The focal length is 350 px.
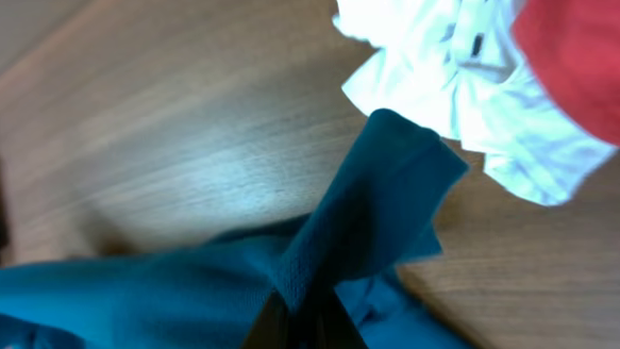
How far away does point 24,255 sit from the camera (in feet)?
1.783

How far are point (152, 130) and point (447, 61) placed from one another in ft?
1.023

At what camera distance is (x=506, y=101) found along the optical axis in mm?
214

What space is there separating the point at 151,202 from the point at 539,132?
376 millimetres

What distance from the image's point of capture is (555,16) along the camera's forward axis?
0.193m

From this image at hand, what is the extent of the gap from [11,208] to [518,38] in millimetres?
718

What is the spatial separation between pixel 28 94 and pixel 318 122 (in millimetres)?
484

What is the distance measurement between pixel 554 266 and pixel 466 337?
7.9 centimetres

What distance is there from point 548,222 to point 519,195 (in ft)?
0.081

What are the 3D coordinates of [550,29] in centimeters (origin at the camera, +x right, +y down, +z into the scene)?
(13.6, -8.2, 19.4)

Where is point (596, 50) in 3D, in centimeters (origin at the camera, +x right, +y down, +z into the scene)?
(15.7, -6.8, 18.8)

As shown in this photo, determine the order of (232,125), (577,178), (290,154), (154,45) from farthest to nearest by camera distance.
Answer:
(154,45) → (232,125) → (290,154) → (577,178)

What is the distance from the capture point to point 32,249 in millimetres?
529

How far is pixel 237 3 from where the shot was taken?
0.321m

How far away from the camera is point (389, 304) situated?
246mm

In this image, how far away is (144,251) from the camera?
0.406 m

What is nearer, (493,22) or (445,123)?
(493,22)

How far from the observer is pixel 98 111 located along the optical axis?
429 mm

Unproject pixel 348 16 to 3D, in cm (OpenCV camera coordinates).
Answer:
(2.8, -11.8, 25.5)

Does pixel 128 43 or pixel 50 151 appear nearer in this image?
pixel 128 43

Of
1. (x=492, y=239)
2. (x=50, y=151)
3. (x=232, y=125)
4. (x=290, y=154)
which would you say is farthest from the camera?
(x=50, y=151)

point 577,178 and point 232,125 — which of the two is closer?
point 577,178

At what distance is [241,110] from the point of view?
12.87 inches
